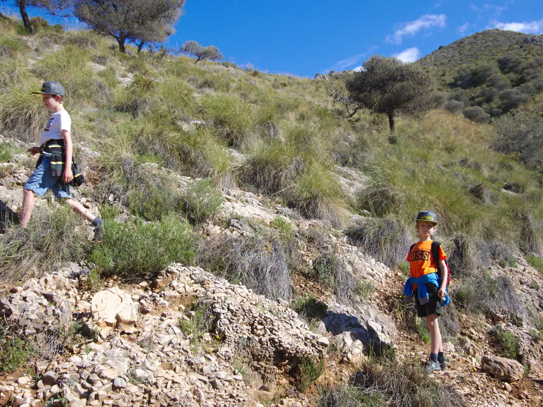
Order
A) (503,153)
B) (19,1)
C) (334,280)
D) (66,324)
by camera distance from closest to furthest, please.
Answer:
(66,324)
(334,280)
(19,1)
(503,153)

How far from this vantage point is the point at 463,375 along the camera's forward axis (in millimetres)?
3242

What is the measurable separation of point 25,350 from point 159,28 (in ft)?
43.6

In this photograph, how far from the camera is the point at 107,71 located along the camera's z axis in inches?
326

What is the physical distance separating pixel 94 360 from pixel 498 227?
300 inches

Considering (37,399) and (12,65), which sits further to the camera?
(12,65)

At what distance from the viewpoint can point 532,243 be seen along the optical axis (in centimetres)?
702

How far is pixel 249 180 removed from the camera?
5894 mm

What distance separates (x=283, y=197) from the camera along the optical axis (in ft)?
18.5

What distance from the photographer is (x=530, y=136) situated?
49.8 feet

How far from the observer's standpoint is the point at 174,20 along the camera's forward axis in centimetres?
1327

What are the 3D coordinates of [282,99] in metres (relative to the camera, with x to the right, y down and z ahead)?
(0.38, -3.58, 10.82)

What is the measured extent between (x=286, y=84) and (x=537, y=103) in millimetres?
18618

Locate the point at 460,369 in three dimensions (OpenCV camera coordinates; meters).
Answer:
(1.98, 1.75, 3.36)

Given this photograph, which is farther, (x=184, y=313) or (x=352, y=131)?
(x=352, y=131)

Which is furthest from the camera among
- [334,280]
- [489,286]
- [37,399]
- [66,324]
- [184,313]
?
[489,286]

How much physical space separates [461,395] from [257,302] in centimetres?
200

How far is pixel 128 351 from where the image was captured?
2300mm

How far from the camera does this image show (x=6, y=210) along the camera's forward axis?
3.19 metres

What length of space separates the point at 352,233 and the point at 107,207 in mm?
3648

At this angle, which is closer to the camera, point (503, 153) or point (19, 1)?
point (19, 1)

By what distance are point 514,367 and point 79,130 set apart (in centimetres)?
671

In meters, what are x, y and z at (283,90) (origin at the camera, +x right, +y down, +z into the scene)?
(0.58, -5.44, 15.13)
